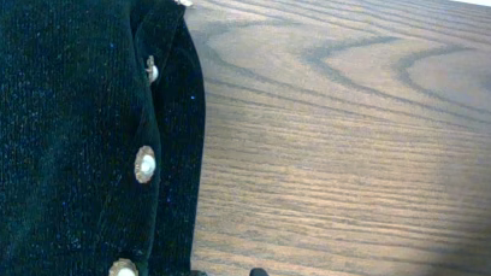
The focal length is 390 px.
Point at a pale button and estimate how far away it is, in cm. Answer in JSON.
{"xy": [146, 156], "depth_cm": 24.6}
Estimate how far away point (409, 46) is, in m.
0.40
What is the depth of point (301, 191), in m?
0.33
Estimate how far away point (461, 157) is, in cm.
36.7
